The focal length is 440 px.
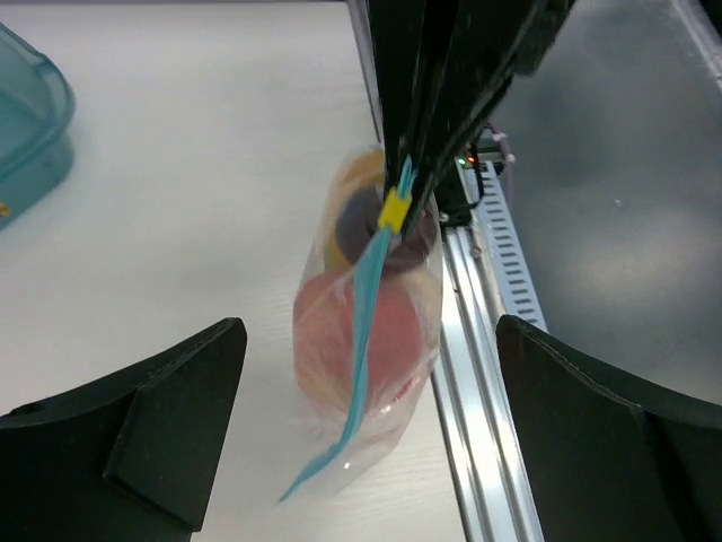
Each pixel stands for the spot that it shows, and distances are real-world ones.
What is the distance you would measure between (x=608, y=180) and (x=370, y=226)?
45.7 centimetres

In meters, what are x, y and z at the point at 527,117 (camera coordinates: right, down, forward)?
(0.204, -0.195, 0.557)

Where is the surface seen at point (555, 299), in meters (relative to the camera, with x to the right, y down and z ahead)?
(0.201, 0.030, 0.467)

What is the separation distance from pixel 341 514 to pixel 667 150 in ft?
1.912

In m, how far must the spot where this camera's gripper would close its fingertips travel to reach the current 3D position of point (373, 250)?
0.032

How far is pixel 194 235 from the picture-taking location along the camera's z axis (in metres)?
0.443

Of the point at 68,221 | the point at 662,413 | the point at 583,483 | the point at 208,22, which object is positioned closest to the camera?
the point at 662,413

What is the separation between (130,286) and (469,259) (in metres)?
0.341

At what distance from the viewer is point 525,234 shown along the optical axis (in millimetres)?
492

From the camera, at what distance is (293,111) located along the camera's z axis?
51.7cm

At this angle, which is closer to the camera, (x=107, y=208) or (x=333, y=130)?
(x=107, y=208)

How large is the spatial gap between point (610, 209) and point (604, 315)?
13.7cm

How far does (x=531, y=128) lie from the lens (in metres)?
0.552

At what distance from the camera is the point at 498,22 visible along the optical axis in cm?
11.4

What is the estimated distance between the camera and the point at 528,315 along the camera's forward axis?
0.456 m

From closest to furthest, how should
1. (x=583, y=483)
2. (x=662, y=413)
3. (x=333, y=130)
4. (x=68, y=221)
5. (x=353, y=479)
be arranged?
1. (x=662, y=413)
2. (x=583, y=483)
3. (x=353, y=479)
4. (x=68, y=221)
5. (x=333, y=130)

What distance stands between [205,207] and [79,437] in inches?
16.47

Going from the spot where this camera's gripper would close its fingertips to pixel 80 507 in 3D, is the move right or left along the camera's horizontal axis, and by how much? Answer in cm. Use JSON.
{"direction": "left", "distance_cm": 4.6}

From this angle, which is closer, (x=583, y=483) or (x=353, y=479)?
(x=583, y=483)

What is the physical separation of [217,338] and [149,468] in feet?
0.137

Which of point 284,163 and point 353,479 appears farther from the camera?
point 284,163

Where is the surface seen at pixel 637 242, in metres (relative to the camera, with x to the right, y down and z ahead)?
(0.314, -0.034, 0.506)

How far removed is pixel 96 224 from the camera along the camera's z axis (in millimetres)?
434

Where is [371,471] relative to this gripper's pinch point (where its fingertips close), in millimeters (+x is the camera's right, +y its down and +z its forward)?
(3, 155, 235)

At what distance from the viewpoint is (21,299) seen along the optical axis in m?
0.398

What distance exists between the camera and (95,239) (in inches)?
16.86

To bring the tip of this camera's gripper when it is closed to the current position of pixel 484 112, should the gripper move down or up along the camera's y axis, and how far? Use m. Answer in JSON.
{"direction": "up", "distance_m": 0.085}
